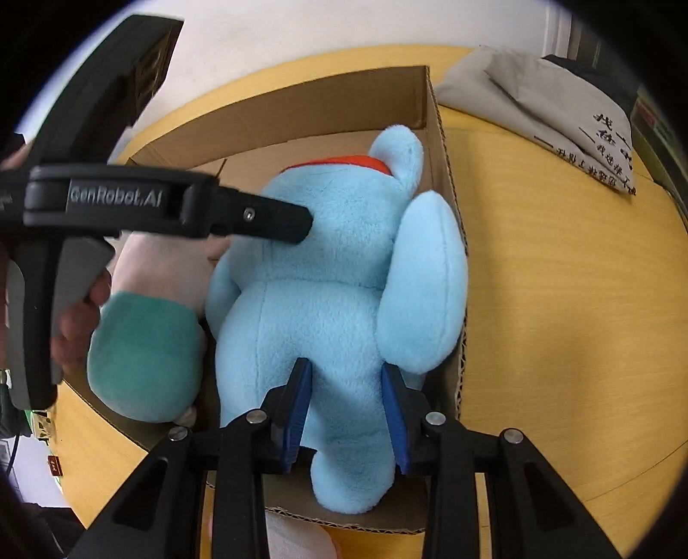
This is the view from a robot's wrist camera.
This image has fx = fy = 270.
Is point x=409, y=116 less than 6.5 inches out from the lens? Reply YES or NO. NO
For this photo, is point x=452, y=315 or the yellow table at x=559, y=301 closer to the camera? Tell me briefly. That's point x=452, y=315.
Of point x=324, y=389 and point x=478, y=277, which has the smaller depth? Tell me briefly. It's point x=324, y=389.
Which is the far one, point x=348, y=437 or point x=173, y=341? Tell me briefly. Point x=173, y=341 lies farther out.
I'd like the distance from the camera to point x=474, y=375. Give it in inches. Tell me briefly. Somewhere near 6.9 inches.
